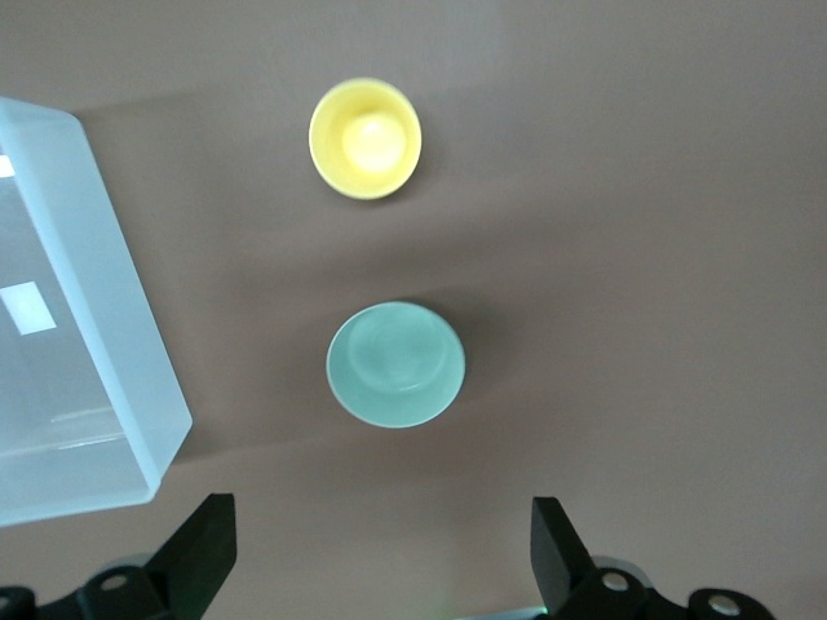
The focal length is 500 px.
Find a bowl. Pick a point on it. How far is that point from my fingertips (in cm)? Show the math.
Where the fingertips would meet: pixel (386, 504), depth ≈ 16.4 cm
Bowl: pixel (396, 362), depth ≈ 48.8 cm
Ahead = object depth - fingertip depth = 48.8 - 16.4 = 32.4 cm
Right of the fingertips ≈ -1.1 cm
Down from the fingertips ≈ -1.7 cm
Distance = sqrt(ahead^2 + right^2 + down^2) = sqrt(32.4^2 + (-1.1)^2 + (-1.7)^2) = 32.5 cm
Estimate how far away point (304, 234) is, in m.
0.45
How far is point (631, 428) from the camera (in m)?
0.51
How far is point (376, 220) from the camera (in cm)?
44.2
